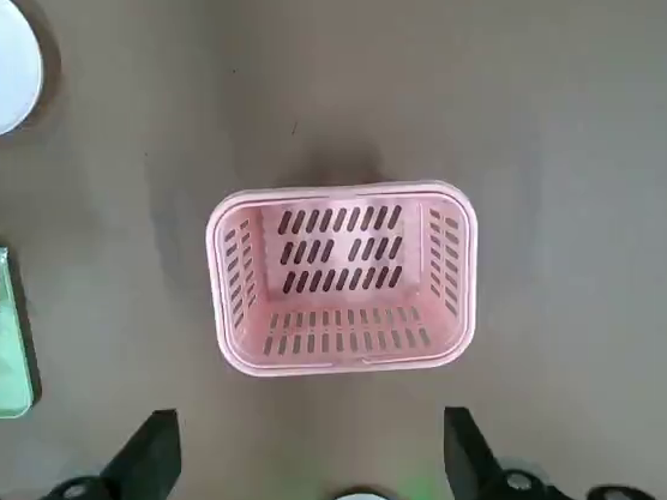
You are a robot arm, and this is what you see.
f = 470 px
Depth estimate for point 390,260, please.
62.9 cm
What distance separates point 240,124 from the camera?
58.5 cm
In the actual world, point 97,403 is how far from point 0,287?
21.0 cm
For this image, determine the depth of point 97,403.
68.2 cm
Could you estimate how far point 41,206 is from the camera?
61.2 cm
